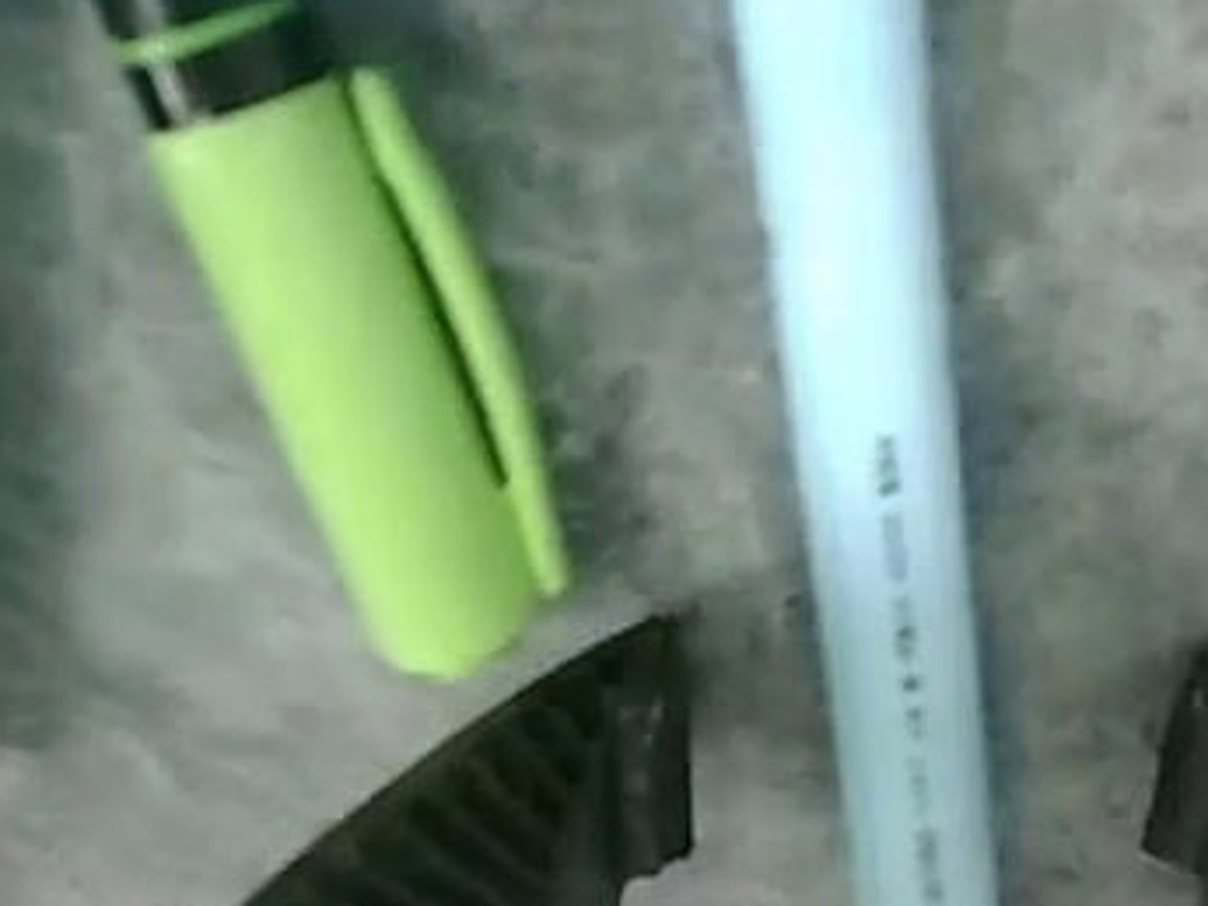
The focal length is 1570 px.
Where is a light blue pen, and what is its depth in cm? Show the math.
Position in the image: (845, 292)
Edge pixels: (778, 341), (946, 324)
Apparent size = √((946 - 778)² + (341 - 324)²) = 169 px
Real size ≈ 1.1 cm
Depth = focal length × real size / apparent size = 1570 × 1.1 / 169 = 10.2 cm
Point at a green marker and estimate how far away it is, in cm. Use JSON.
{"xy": [355, 358], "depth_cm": 10.1}
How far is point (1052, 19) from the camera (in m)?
0.10
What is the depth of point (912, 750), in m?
0.12
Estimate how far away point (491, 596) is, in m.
0.11
